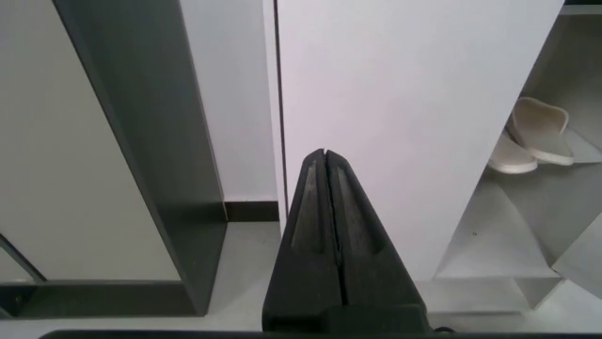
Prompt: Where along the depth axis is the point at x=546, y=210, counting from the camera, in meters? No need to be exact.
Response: approximately 0.54 meters

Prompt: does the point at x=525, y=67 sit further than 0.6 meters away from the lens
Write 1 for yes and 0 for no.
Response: 0

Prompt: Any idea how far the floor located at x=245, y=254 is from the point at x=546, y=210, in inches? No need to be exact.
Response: approximately 23 inches

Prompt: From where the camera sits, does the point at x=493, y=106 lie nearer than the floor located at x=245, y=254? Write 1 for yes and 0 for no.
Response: 1

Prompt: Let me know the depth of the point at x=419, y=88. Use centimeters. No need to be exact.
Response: approximately 28 centimeters

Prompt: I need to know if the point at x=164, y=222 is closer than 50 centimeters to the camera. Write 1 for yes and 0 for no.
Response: 1

